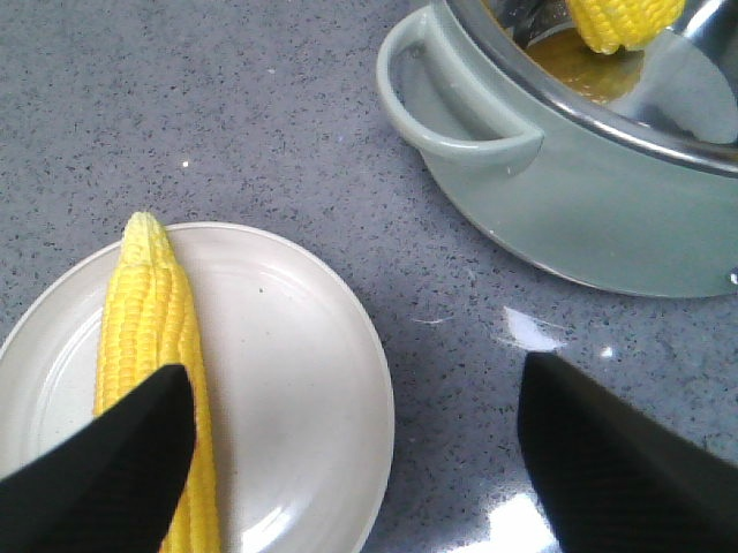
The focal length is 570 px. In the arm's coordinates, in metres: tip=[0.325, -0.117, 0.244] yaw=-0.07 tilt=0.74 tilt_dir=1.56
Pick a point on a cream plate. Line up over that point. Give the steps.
Cream plate: at (301, 388)
Where the gripper would land: (370, 434)
Offset right in the picture ~ -0.034 m
Offset up in the picture ~ 0.022 m
Picture right, in the arm's axes = (cos(yaw), sin(yaw)) = (cos(-0.07), sin(-0.07)) = (0.998, -0.070)
Picture up, in the arm's axes = (-sin(yaw), cos(yaw)) = (0.070, 0.998)
Move = offset right * picture right + offset up * picture up = -0.034 * (0.998, -0.070) + 0.022 * (0.070, 0.998) = (-0.032, 0.024) m
New position = tip + move = (0.325, -0.117) + (-0.032, 0.024) = (0.293, -0.093) m
Distance to move = sqrt((-0.032)**2 + 0.024**2) = 0.040 m
Already lined up (within 0.02 m)? 0.040 >= 0.02, so no
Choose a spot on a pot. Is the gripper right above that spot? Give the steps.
Pot: at (611, 192)
Where the gripper would land: (370, 434)
Offset right in the picture ~ 0.090 m
Offset up in the picture ~ 0.079 m
Picture right, in the arm's axes = (cos(yaw), sin(yaw)) = (cos(-0.07), sin(-0.07)) = (0.998, -0.070)
Picture up, in the arm's axes = (-sin(yaw), cos(yaw)) = (0.070, 0.998)
Move = offset right * picture right + offset up * picture up = 0.090 * (0.998, -0.070) + 0.079 * (0.070, 0.998) = (0.095, 0.073) m
New position = tip + move = (0.325, -0.117) + (0.095, 0.073) = (0.420, -0.044) m
Distance to move = sqrt(0.095**2 + 0.073**2) = 0.120 m
Lined up (within 0.02 m)? 0.120 >= 0.02, so no
